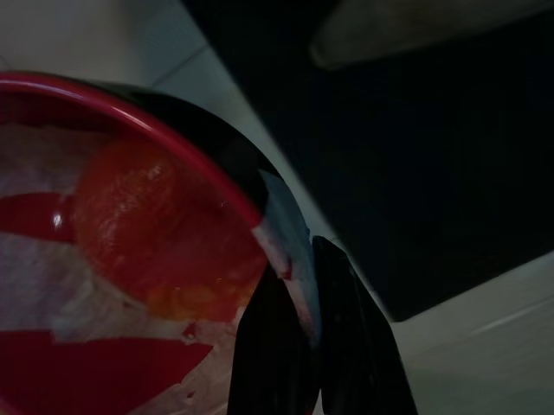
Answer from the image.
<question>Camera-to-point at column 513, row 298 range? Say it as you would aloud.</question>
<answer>eighty-six centimetres</answer>
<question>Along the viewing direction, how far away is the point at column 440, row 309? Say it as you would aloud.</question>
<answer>eighty-seven centimetres</answer>
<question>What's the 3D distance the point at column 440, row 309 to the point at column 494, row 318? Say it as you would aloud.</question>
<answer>fifteen centimetres</answer>
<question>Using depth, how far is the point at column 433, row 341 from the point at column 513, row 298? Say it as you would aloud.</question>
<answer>twenty-three centimetres</answer>
